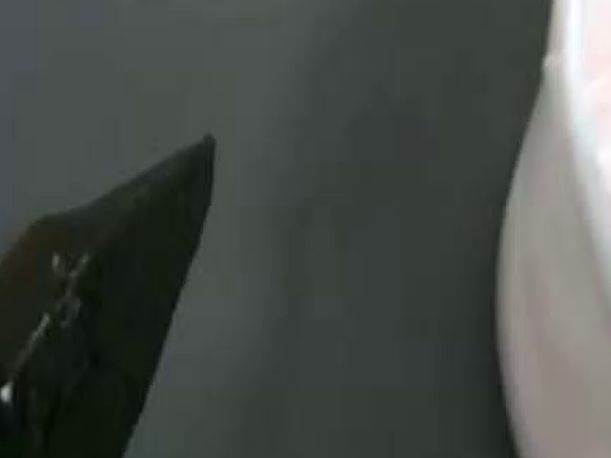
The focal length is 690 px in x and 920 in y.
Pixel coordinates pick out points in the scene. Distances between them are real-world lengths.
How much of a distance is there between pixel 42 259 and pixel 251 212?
0.13 m

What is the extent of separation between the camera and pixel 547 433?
15.9cm

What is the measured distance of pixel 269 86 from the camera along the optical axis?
0.787ft

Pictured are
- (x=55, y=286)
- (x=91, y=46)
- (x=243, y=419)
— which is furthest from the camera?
(x=91, y=46)

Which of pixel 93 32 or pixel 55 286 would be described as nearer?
pixel 55 286

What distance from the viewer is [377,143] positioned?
0.24 metres

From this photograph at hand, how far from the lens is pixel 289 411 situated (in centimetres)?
20.1

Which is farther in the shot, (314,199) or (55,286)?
(314,199)

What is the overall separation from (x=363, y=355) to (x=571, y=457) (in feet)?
0.24

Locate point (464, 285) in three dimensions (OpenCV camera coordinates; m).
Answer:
(0.053, 0.014, 0.222)

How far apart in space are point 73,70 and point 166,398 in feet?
0.29

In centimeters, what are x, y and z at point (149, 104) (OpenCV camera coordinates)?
(-4.9, -3.1, 23.0)

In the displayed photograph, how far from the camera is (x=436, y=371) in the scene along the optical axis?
8.27 inches

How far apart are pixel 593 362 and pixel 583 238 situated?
0.78 inches

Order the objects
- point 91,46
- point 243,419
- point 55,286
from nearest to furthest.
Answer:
point 55,286 < point 243,419 < point 91,46

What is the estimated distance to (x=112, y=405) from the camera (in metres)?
0.10

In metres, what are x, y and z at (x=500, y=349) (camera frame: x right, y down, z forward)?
(0.063, 0.029, 0.214)

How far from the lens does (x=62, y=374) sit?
0.09 meters

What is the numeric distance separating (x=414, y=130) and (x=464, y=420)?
8.0 cm

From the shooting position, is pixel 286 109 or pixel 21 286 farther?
pixel 286 109

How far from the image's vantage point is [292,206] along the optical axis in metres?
0.22

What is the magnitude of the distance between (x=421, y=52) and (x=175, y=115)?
0.299 feet

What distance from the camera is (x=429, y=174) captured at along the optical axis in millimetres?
235
